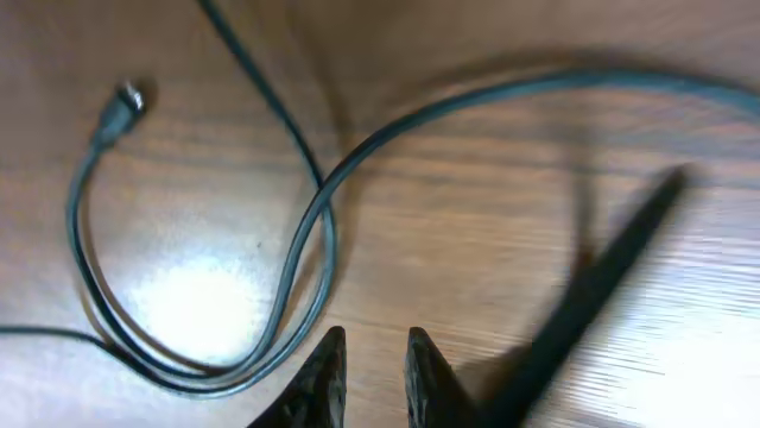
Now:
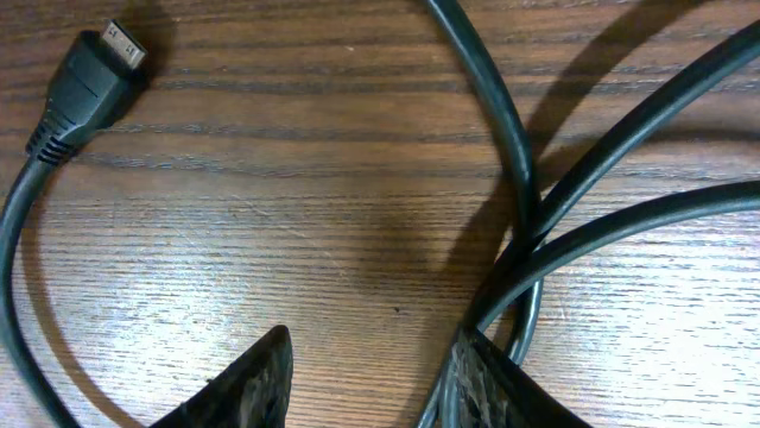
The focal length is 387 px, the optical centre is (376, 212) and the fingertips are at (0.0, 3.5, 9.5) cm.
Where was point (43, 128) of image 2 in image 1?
[97, 134]
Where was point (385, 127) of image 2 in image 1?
[250, 141]
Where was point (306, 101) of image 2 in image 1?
[216, 126]
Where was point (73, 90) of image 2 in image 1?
[110, 117]
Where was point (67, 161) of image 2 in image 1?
[107, 149]
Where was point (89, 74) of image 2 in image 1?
[117, 109]
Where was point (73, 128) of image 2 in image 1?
[110, 134]
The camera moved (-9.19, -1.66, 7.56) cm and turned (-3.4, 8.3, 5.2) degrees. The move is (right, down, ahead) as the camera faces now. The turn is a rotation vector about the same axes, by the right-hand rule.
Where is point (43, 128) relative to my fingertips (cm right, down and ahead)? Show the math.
Same point in image 1: (97, 134)
Lens distortion: too large to triangulate
Depth by eye ≈ 10.2 cm
Right of the camera = (x − centre x) × depth ÷ focal length = (43 − 376) × 10.2 ÷ 387 = -8.8 cm
Down from the camera = (y − centre y) × depth ÷ focal length = (128 − 212) × 10.2 ÷ 387 = -2.2 cm
From the fingertips = (right, down, depth) − fingertips = (-8.8, -2.2, 10.2) − (0.0, 3.5, 9.5) = (-8.8, -5.7, 0.7) cm
Is that point where the fingertips would close? no
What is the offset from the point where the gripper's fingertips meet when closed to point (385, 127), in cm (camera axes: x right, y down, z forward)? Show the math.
Same point in image 1: (250, 141)
Lens distortion: small
Corrected for the turn = (250, 141) rotated by (3.4, -8.3, -5.2) degrees = (175, 127)
Shift in x = 175 − 385 = -210 px
Pixels from centre = 175 − 376 = -201 px
Depth = (focal length × move right − pixels from centre × move ahead) ÷ shift = (387 × (-9.19) − (-201) × 7.56) ÷ (-210) = (-3556.53 − (-1519.56)) ÷ (-210) = -2036.97 ÷ (-210) = 9.7 cm
Right of the camera = (x − centre x) × depth ÷ focal length = (385 − 376) × 9.7 ÷ 387 = 0.2 cm
Down from the camera = (y − centre y) × depth ÷ focal length = (127 − 212) × 9.7 ÷ 387 = -2.1 cm
From the fingertips = (right, down, depth) − fingertips = (0.2, -2.1, 9.7) − (0.0, 3.5, 9.5) = (0.2, -5.6, 0.2) cm
Is that point where the fingertips would close? no
